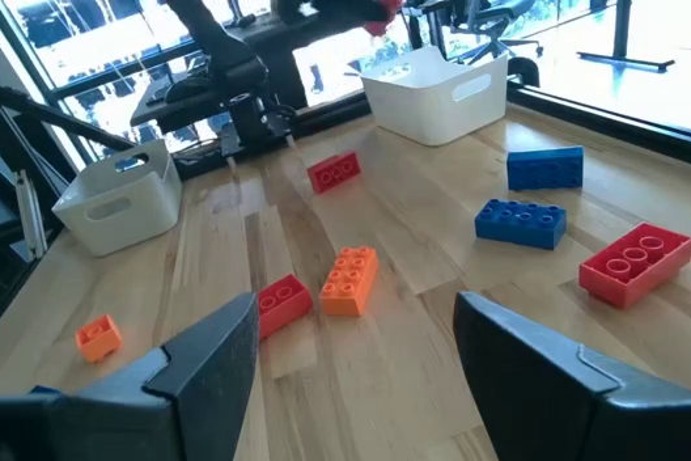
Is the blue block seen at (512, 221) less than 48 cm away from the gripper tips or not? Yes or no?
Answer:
Yes.
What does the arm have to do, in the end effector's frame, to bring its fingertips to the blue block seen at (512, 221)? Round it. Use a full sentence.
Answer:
The hand-frame displacement from the fingertips to the blue block seen at (512, 221) is 15 cm right, 5 cm down and 23 cm forward.
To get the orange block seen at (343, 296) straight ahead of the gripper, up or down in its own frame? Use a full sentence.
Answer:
To aim directly at the orange block seen at (343, 296), the end effector must shift, in its own frame, down.
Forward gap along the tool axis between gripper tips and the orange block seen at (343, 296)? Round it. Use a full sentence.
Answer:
Counting only the direction the gripper points, the orange block seen at (343, 296) is ahead of the jaw tips by 20 cm.
